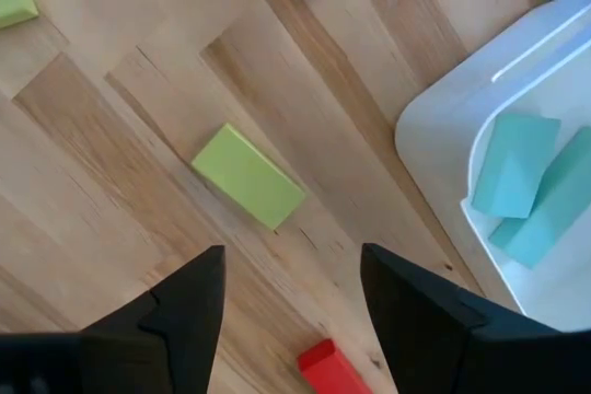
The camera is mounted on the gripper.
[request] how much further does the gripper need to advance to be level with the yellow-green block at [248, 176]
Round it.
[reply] Close to 0.09 m.
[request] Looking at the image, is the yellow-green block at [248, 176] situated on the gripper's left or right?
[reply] Left, I think.
